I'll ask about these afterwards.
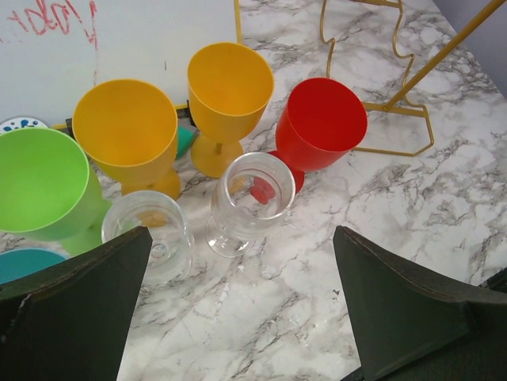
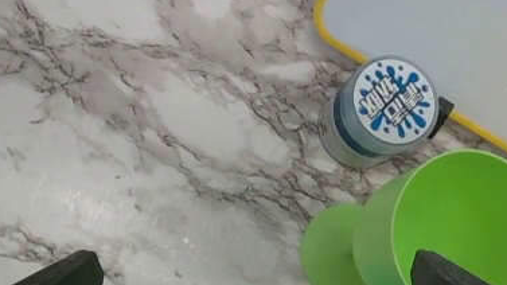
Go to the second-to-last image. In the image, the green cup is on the left.
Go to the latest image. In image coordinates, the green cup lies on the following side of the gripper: right.
